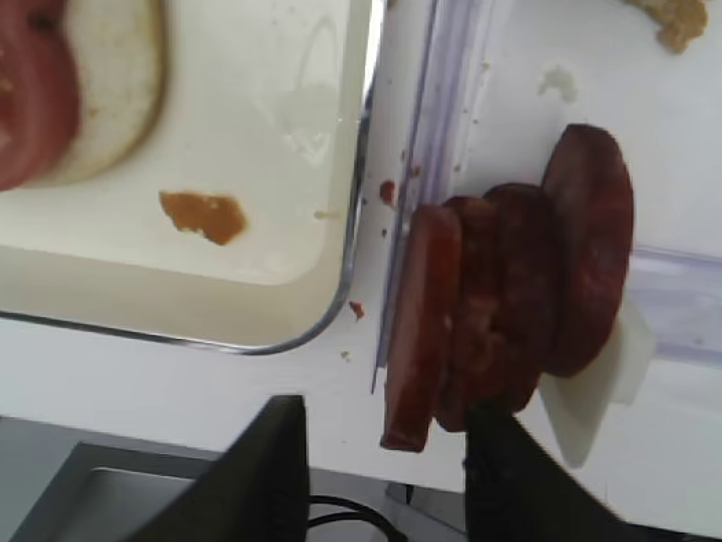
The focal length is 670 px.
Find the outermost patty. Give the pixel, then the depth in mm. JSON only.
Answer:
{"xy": [417, 321], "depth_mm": 137}

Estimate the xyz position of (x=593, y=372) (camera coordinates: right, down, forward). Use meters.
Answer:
(0.054, 0.024, 0.155)

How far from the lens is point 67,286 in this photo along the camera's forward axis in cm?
20.6

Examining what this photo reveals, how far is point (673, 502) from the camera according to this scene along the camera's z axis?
0.231 m

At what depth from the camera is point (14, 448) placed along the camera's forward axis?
49.5 centimetres

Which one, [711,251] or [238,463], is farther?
[711,251]

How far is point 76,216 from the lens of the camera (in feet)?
0.682

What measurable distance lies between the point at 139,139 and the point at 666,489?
205mm

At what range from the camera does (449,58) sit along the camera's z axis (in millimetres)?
178

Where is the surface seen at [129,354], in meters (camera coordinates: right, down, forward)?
(-0.078, 0.028, 0.231)

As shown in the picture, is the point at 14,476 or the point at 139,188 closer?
the point at 139,188

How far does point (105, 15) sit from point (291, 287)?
8.9cm

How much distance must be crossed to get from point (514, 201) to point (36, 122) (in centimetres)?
12.1

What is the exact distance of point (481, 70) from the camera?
17.8 centimetres

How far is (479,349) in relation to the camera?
0.482 ft

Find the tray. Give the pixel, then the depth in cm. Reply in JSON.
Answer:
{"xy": [290, 135], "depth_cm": 18.9}

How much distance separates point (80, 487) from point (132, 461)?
0.042m

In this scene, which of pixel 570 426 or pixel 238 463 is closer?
pixel 238 463

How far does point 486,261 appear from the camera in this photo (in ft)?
0.484
